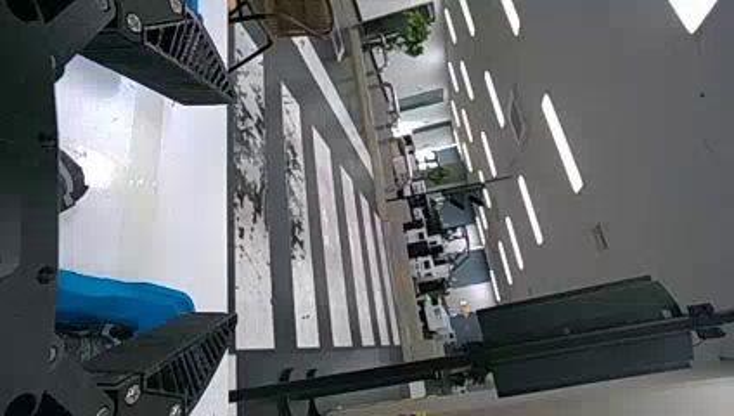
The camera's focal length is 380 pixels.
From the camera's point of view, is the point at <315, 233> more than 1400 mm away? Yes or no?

yes

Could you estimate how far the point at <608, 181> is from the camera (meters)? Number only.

3.591

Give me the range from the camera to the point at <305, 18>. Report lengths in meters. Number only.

2.132

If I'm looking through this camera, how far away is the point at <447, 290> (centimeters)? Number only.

956.9

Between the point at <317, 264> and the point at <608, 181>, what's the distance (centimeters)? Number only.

286.1

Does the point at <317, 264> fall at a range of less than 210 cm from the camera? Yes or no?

no

